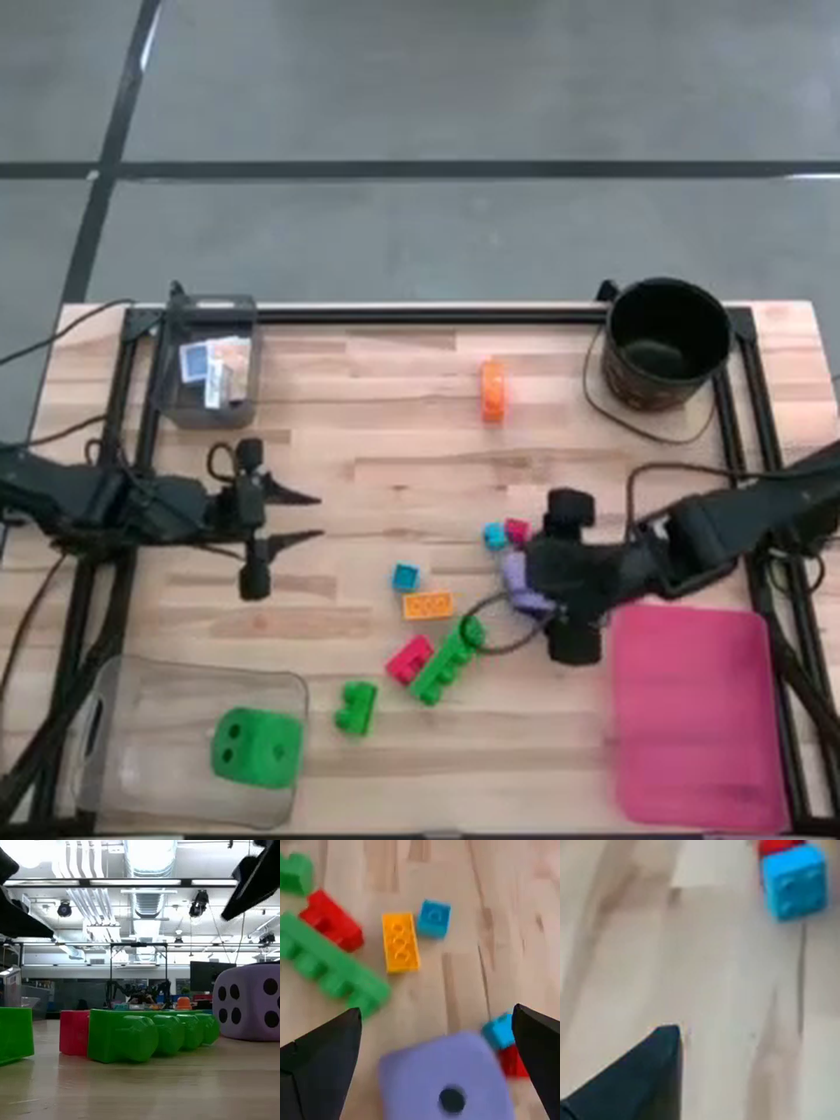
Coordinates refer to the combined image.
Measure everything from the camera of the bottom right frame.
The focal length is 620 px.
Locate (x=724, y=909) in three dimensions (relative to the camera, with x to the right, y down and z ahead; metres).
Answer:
(0.015, -0.042, 0.366)

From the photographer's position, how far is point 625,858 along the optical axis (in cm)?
42.4

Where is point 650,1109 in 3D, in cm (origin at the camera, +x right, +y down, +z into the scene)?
(-0.6, 1.6, 7.9)

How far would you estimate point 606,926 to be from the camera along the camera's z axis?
373 millimetres

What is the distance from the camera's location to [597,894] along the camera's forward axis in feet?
1.310

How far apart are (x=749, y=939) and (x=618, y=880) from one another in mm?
112

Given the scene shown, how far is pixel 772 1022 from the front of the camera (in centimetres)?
29.8

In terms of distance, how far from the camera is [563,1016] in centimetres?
32.6

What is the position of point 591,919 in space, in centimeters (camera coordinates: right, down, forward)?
(-6.6, -3.8, 38.0)

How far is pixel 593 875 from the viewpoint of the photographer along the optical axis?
16.34 inches

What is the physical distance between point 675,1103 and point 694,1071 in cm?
19.1

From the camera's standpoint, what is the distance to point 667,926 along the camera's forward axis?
363 mm

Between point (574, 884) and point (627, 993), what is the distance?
11.7 centimetres

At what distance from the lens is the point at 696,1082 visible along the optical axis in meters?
0.281

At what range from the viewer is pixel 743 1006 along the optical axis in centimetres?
30.8
